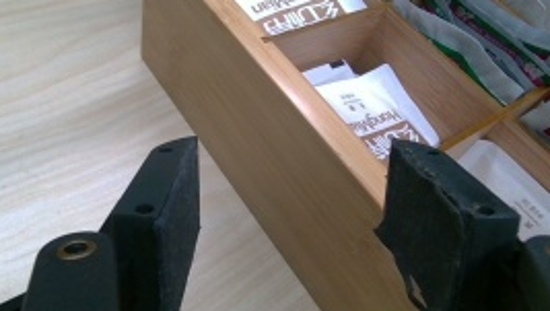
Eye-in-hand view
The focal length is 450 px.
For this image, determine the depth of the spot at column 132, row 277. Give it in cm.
7.2

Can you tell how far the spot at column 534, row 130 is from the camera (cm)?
17.6

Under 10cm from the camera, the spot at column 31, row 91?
no

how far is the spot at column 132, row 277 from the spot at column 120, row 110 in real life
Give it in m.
0.169

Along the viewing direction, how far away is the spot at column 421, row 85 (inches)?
8.1

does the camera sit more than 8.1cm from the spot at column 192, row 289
yes

